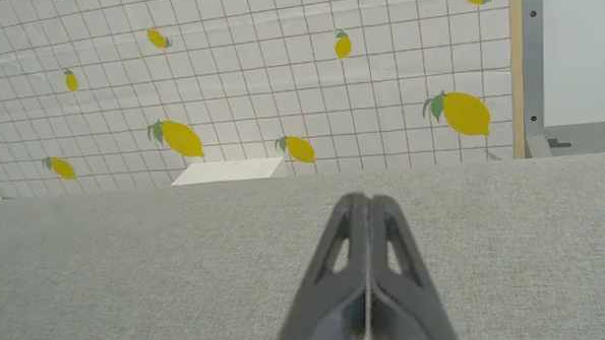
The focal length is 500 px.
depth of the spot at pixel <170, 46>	38.5 in
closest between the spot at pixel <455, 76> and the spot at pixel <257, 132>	the spot at pixel <455, 76>
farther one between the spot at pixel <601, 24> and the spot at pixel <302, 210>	the spot at pixel <601, 24>
